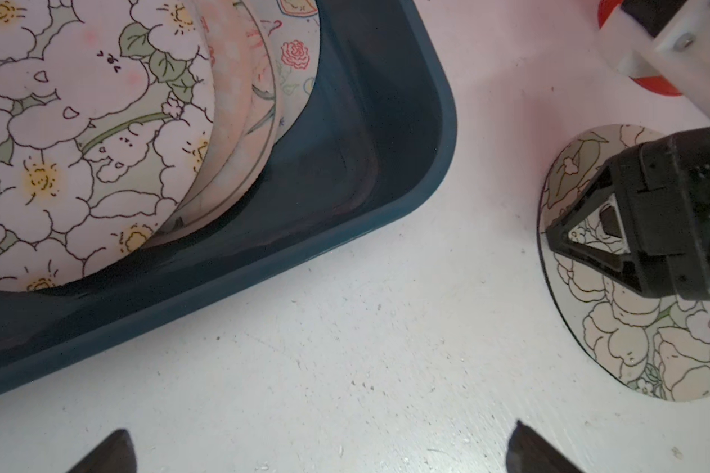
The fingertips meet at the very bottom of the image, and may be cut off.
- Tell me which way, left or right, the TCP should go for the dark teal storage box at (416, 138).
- Right
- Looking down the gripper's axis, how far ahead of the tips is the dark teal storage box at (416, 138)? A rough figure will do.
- About 5 inches
